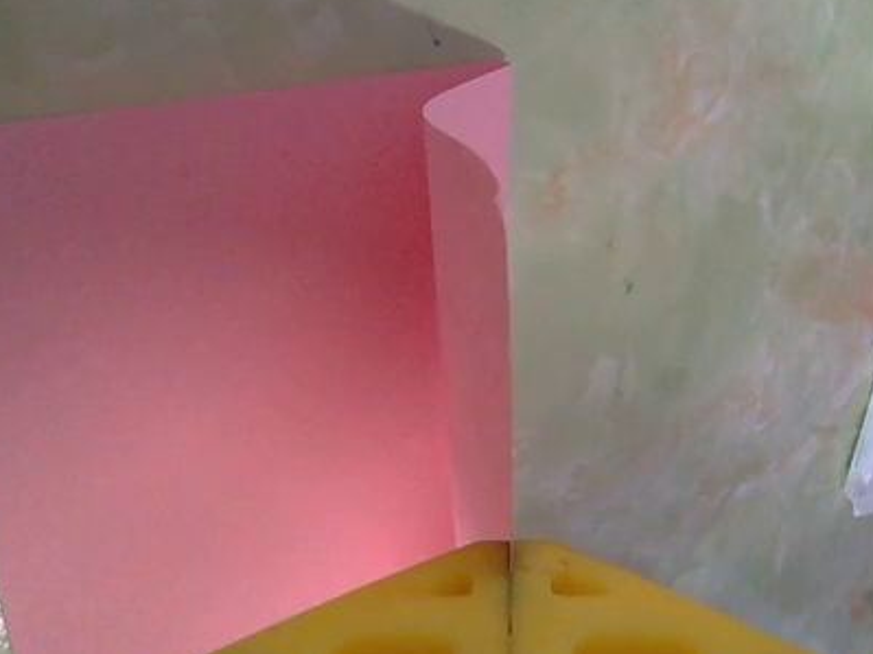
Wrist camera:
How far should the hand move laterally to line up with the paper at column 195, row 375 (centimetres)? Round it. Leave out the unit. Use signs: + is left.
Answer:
5
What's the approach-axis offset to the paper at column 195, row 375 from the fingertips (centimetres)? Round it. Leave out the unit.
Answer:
3
